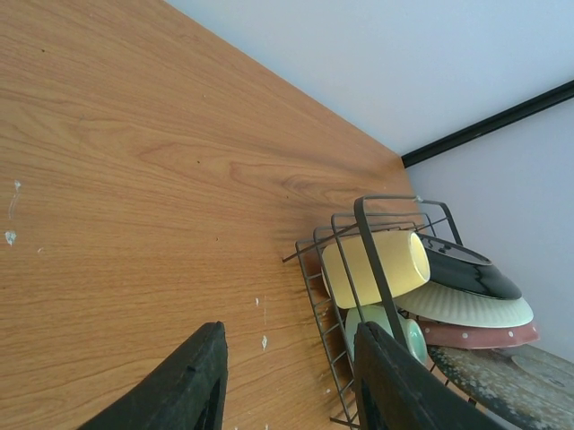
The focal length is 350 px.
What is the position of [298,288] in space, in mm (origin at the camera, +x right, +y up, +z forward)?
(16, -84, 403)

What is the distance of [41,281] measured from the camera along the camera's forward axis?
8.18 inches

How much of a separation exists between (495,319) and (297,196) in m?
0.290

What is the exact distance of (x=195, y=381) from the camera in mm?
69

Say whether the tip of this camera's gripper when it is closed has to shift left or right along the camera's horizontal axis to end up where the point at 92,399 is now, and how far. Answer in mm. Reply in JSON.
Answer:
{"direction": "left", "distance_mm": 116}

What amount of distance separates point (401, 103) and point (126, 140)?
0.589m

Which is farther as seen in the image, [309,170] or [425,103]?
[425,103]

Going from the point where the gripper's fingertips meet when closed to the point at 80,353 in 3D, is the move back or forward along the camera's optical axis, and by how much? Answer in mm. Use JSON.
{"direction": "forward", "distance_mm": 116}

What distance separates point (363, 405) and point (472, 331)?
1.359ft

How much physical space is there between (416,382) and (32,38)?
325 mm

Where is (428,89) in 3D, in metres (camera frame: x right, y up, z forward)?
(0.283, 0.250, 0.685)

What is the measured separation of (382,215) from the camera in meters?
0.641

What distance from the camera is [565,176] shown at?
2.578 ft

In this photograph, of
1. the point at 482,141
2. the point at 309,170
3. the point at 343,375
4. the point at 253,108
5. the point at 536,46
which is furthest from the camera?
the point at 482,141

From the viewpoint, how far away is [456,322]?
0.428m

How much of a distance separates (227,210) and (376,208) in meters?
0.406

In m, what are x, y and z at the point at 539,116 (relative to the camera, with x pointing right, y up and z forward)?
(0.610, 0.237, 0.829)

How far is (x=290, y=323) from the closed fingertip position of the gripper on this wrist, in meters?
0.287

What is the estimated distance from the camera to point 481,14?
0.522m

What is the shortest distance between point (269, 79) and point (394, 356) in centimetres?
51.0

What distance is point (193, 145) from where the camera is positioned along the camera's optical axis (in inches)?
13.74

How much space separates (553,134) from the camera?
80.8cm

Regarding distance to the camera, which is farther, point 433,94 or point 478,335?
point 433,94

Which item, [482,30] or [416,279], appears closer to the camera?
[416,279]

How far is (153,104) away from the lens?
0.325m

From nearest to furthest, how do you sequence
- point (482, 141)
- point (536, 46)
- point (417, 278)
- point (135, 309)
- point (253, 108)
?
point (135, 309) < point (417, 278) < point (253, 108) < point (536, 46) < point (482, 141)

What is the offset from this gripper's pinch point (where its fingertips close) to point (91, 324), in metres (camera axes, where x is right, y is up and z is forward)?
(-0.124, -0.034, 0.126)
